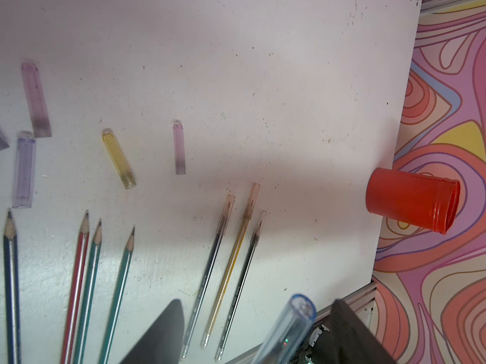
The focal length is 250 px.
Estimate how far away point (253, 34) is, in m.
0.294
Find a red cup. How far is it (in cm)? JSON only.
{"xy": [418, 200], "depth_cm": 48.9}
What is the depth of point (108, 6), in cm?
19.7
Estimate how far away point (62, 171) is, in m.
0.193
